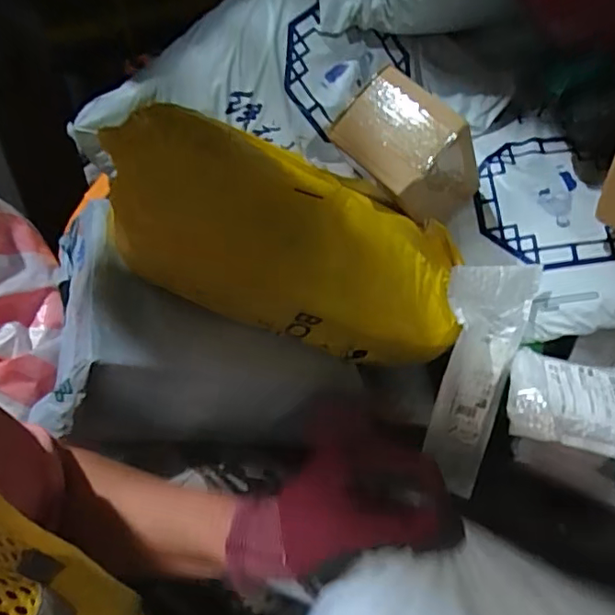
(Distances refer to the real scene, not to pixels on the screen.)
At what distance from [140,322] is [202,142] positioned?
20.7cm

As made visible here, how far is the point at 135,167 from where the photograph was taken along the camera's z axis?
48.3 centimetres

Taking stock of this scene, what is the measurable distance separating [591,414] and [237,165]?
0.43 metres

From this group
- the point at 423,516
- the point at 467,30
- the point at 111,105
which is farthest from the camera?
the point at 467,30

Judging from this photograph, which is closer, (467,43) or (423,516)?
(423,516)

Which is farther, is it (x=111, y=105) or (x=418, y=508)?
(x=111, y=105)

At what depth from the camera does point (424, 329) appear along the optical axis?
592 mm

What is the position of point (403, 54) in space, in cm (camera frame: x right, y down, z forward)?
(12.5, -33.1, 72.9)

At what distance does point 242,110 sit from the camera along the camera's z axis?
654mm

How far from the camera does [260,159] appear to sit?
52.4 centimetres

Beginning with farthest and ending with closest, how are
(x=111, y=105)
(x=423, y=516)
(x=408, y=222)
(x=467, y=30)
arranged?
(x=467, y=30) → (x=111, y=105) → (x=408, y=222) → (x=423, y=516)

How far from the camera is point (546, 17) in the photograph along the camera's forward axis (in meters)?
0.67

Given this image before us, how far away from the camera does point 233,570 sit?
504 millimetres

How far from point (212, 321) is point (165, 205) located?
15.1cm

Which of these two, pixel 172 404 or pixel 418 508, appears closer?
pixel 418 508

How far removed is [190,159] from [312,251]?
0.14m

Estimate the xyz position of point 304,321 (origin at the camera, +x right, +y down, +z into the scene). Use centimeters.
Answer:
(-0.3, 1.4, 57.4)

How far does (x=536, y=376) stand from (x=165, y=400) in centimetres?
38.9

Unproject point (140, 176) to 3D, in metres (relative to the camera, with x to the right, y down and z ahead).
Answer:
(-0.145, -0.113, 0.485)

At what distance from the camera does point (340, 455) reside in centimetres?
31.1

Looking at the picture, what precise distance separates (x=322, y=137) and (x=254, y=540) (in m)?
0.51

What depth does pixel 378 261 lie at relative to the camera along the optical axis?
56.8cm

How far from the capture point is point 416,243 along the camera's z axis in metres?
0.58
